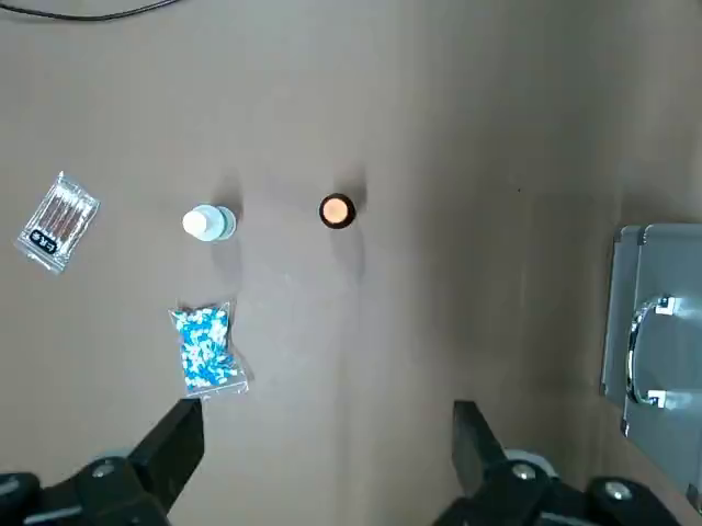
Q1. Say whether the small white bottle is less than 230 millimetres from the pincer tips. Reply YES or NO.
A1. NO

